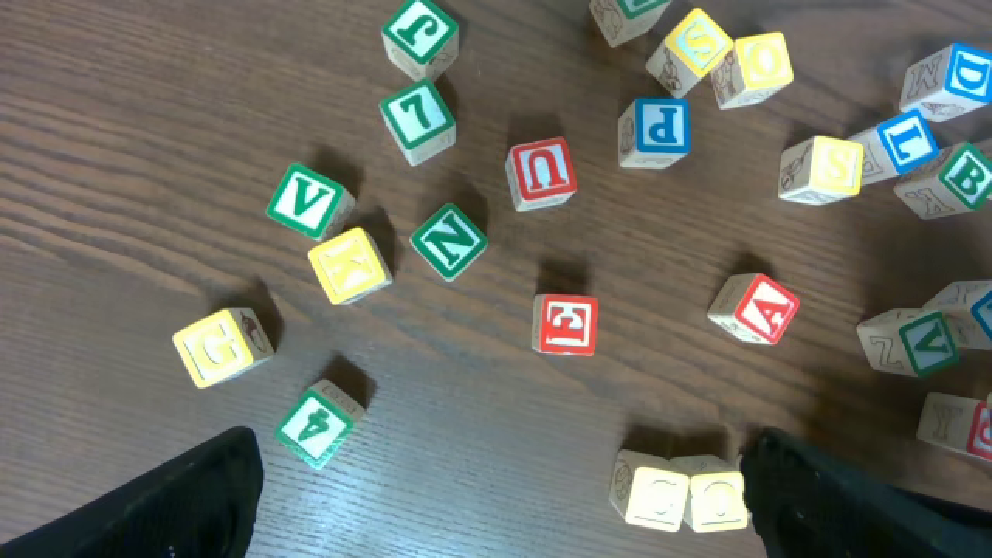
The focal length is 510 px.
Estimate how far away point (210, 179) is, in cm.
27.7
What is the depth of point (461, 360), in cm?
28.4
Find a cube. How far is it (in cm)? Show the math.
Pixel: (318, 423)
Opposite edges: (296, 453), (343, 392)
Span in the image = √((343 - 296)² + (453 - 392)²) = 77 px
Actual span ≈ 3.7 cm
Distance from the camera = focal length × actual span / span in the image = 510 × 3.7 / 77 = 24.5 cm
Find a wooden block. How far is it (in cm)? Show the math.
Pixel: (419, 117)
Opposite edges: (402, 91), (437, 152)
Span in the image = √((437 - 402)² + (152 - 91)²) = 70 px
Actual span ≈ 3.5 cm
Distance from the camera = focal length × actual span / span in the image = 510 × 3.5 / 70 = 25.5 cm
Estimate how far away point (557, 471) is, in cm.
28.5
